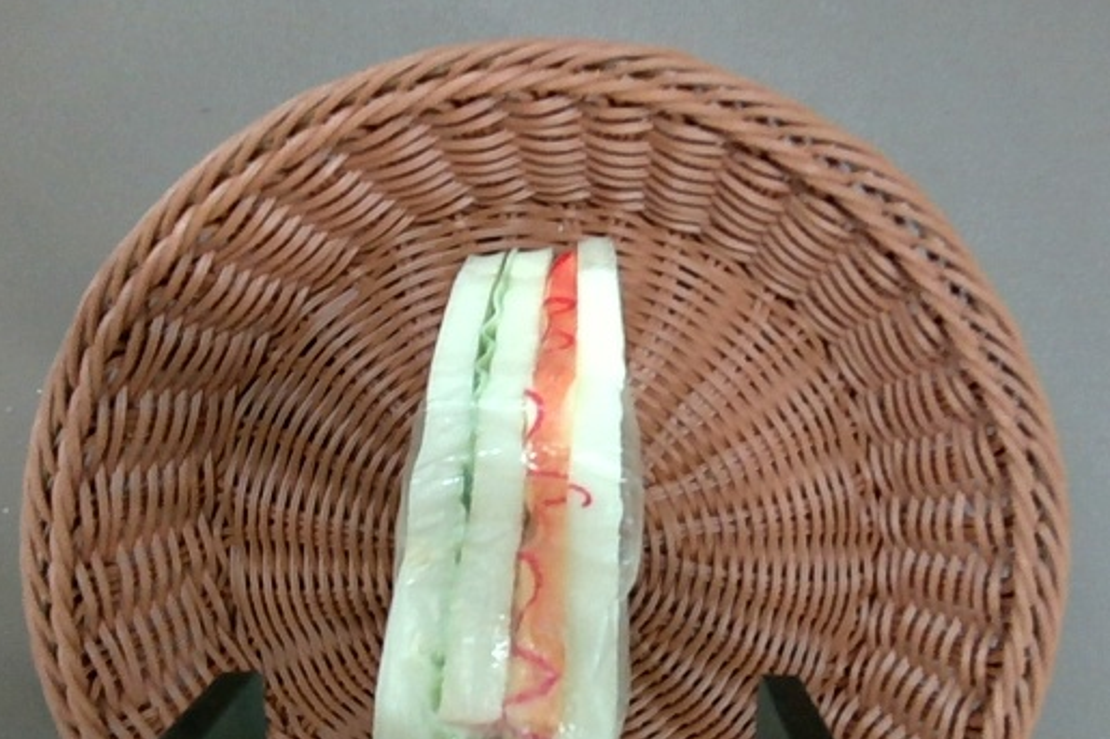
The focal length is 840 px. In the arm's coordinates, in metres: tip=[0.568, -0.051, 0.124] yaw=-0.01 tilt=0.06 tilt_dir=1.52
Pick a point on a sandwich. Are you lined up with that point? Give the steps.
Sandwich: at (509, 563)
Where the gripper would land: (517, 688)
Gap right in the image ≈ -0.002 m
Gap up in the image ≈ 0.021 m
Image right, in the arm's axes = (cos(yaw), sin(yaw)) = (cos(-0.01), sin(-0.01)) = (1.000, -0.010)
Image up, in the arm's axes = (-sin(yaw), cos(yaw)) = (0.010, 1.000)
Move = gap right × image right + gap up × image up = -0.002 × (1.000, -0.010) + 0.021 × (0.010, 1.000) = (-0.002, 0.021) m
New position = tip + move = (0.568, -0.051) + (-0.002, 0.021) = (0.566, -0.030) m
Length of the move = √((-0.002)² + 0.021²) = 0.021 m
Lined up (within 0.02 m)? 0.021 ≥ 0.02, so no
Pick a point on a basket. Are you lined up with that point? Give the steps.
Basket: at (207, 324)
Where the gripper would land: (517, 688)
Gap right in the image ≈ -0.096 m
Gap up in the image ≈ 0.073 m
Image right, in the arm's axes = (cos(yaw), sin(yaw)) = (cos(-0.01), sin(-0.01)) = (1.000, -0.010)
Image up, in the arm's axes = (-sin(yaw), cos(yaw)) = (0.010, 1.000)
Move = gap right × image right + gap up × image up = -0.096 × (1.000, -0.010) + 0.073 × (0.010, 1.000) = (-0.095, 0.074) m
New position = tip + move = (0.568, -0.051) + (-0.095, 0.074) = (0.473, 0.023) m
Length of the move = √((-0.095)² + 0.074²) = 0.120 m
Lined up (within 0.02 m)? 0.120 ≥ 0.02, so no
